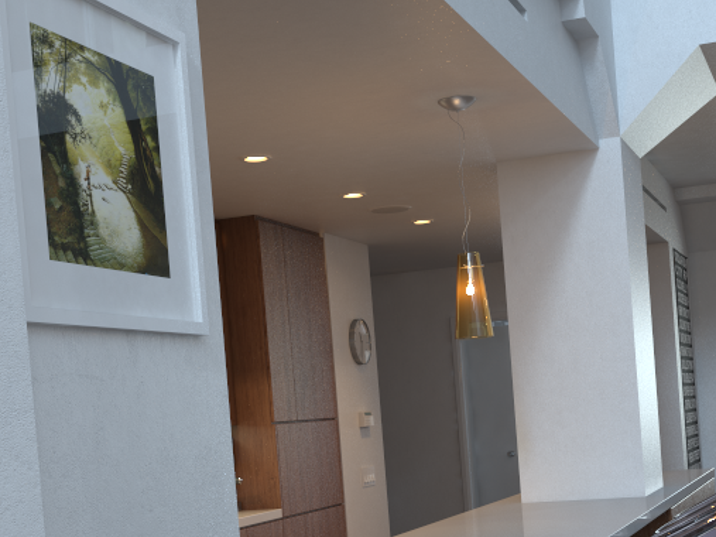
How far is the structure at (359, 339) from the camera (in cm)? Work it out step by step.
Endpoints: (357, 318), (363, 365)
Actual size ≈ 30.8 cm
Size in the image = √((363 − 357)² + (365 − 318)²) = 47 px
Focal length ≈ 1250 px
Distance from the camera = focal length × actual size ÷ size in the image = 1250 × 30.8 ÷ 47 = 819.1 cm
